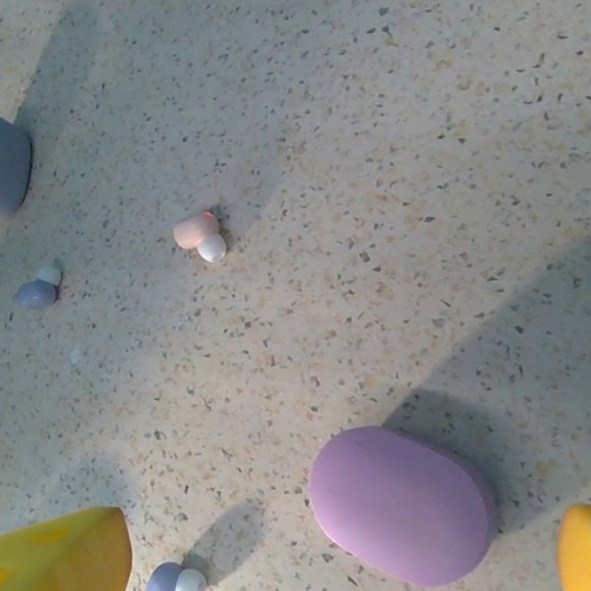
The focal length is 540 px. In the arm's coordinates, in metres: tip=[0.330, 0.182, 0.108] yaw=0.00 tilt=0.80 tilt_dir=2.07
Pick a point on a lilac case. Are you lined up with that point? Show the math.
Lilac case: pixel (397, 502)
Where the gripper would land if lowered straight down: (450, 502)
Error right in the picture ≈ -0.016 m
Error up in the picture ≈ -0.001 m
Picture right, in the arm's axes = (cos(yaw), sin(yaw)) = (cos(0.00), sin(0.00)) = (1.000, 0.000)
Picture up, in the arm's axes = (-sin(yaw), cos(yaw)) = (0.000, 1.000)
Move = error right * picture right + error up * picture up = -0.016 * (1.000, 0.000) + (-0.001) * (0.000, 1.000) = (-0.016, -0.001) m
New position = tip + move = (0.330, 0.182) + (-0.016, -0.001) = (0.314, 0.181) m
Distance to move = sqrt((-0.016)^2 + (-0.001)^2) = 0.016 m
Lined up (within 0.02 m)? 0.016 < 0.02, so yes
